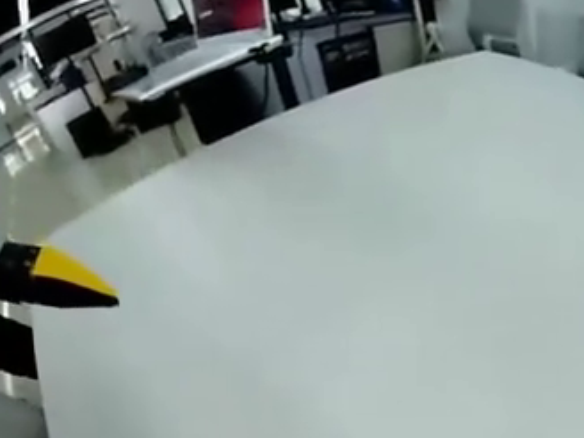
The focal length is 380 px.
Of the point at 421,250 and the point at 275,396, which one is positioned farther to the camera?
the point at 421,250

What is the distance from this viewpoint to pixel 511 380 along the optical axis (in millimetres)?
174

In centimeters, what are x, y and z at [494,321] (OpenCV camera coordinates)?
(13.1, 5.6, 20.9)

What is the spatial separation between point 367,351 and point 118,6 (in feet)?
18.147

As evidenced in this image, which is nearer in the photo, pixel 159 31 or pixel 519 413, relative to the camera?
pixel 519 413

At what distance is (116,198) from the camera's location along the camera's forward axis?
18.60 inches

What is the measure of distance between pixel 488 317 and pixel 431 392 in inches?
2.67

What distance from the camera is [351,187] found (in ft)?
1.198

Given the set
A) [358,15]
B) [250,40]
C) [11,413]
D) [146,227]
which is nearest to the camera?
[11,413]

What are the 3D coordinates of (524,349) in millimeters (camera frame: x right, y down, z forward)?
(145, 67, 187)

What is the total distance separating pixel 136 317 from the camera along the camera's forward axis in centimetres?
26.4

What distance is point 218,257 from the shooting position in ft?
1.017

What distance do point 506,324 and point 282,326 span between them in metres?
0.148

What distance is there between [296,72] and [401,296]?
1873mm

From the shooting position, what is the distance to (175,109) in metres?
3.218

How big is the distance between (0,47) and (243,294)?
5567 mm

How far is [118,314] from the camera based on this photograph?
0.271 meters

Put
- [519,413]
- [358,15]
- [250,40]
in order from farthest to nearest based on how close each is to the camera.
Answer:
[358,15]
[250,40]
[519,413]

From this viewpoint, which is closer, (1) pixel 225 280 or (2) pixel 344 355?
(2) pixel 344 355

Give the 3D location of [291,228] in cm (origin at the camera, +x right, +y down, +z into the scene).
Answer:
(-0.1, 0.8, 32.5)

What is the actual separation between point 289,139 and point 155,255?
0.834ft

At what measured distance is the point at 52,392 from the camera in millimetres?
210

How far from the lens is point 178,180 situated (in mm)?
469
